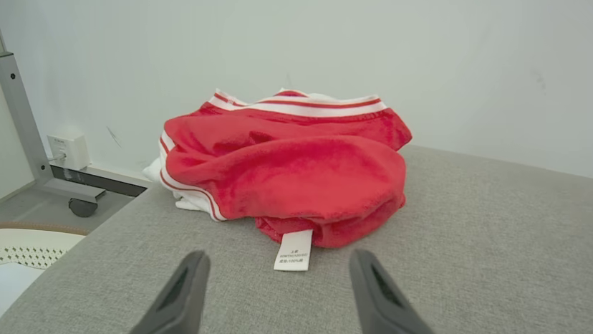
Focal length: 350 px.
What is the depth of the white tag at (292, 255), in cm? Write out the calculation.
Actual span ≈ 2.8 cm
Edge pixels: (291, 271), (294, 232)
Apparent span = √((294 − 291)² + (271 − 232)²) = 39 px
Depth = focal length × actual span ÷ apparent span = 350 × 2.8 ÷ 39 = 25.1 cm
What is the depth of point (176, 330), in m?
0.079
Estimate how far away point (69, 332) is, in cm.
21.5
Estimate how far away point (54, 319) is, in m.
0.224
